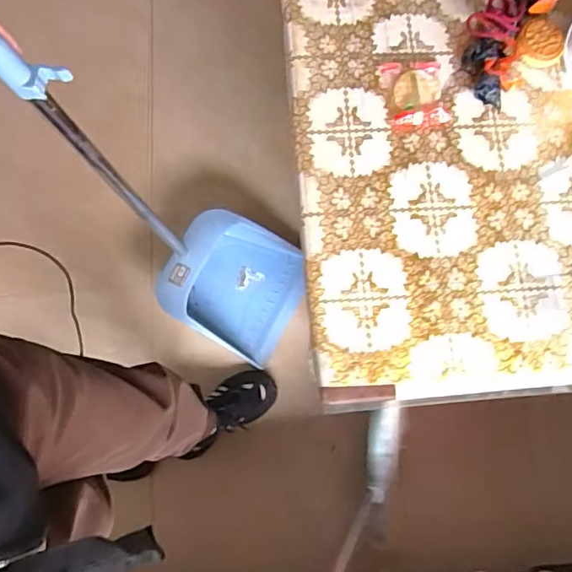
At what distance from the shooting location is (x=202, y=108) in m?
1.28

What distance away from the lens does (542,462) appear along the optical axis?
2.950 feet

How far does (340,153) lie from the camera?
74.3 cm

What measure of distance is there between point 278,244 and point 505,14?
61.5cm

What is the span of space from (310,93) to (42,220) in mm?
746

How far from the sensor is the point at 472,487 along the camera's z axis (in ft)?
3.03

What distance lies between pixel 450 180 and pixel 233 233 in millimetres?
533

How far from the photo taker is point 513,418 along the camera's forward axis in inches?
37.05

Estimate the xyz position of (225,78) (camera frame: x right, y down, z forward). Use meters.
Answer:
(-0.150, -0.526, 1.289)

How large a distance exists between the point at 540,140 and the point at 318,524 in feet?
2.58

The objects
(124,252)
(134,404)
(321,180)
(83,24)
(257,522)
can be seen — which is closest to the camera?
(134,404)

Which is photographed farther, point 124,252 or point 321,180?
point 124,252

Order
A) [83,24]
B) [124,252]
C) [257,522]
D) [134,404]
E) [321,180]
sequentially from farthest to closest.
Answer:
[83,24]
[124,252]
[257,522]
[321,180]
[134,404]

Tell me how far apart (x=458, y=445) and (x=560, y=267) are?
1.356ft

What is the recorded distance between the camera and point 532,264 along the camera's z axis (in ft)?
2.33

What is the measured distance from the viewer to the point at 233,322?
1137mm

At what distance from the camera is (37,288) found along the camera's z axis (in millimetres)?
1138

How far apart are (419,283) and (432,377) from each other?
127 mm

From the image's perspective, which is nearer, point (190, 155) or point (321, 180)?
point (321, 180)

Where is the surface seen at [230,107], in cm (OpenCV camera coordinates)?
(-13.4, -44.5, 126.7)

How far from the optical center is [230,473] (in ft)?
3.82

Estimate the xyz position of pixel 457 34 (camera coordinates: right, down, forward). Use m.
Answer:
(0.269, -0.394, 0.770)
